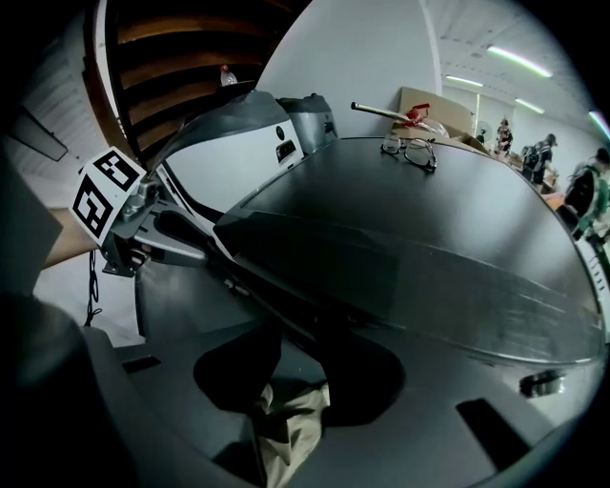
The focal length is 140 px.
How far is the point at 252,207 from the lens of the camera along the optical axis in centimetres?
20.9

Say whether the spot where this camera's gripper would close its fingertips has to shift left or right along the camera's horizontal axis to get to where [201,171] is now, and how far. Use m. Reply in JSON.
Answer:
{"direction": "left", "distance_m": 0.282}

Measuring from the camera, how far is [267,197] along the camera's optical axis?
0.217 meters

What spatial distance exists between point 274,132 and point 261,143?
0.286 ft

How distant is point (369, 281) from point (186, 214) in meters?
0.269

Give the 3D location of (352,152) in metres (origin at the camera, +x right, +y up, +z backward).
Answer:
(0.112, 0.212, -0.281)

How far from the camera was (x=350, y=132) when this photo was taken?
1.051 meters

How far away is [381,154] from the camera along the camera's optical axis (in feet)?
0.798

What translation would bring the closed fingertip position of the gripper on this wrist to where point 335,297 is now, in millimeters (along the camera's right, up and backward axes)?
(31, 17, 9)

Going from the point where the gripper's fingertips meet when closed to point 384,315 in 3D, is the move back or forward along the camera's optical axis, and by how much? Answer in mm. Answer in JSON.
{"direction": "back", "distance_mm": 26}

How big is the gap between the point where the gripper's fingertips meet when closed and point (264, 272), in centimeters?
4.5

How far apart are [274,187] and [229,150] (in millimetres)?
222

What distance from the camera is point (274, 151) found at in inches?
16.35

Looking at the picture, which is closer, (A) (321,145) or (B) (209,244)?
(B) (209,244)

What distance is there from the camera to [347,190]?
15.9 centimetres

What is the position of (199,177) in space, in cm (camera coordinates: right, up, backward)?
(-30.4, 20.4, -34.7)

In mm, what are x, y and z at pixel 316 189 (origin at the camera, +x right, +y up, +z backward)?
(19, 75, -178)

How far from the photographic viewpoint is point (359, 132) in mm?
1014

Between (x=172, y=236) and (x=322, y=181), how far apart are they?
217mm

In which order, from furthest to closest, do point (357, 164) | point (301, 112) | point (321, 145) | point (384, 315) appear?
point (321, 145) > point (301, 112) > point (357, 164) > point (384, 315)

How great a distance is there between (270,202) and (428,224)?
0.196 meters

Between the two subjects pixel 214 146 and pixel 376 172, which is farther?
pixel 214 146

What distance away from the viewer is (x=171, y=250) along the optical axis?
137mm

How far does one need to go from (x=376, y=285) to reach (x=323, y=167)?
0.223 m

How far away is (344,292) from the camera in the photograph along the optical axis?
9.8 cm

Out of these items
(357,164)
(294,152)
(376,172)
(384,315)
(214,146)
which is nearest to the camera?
(384,315)
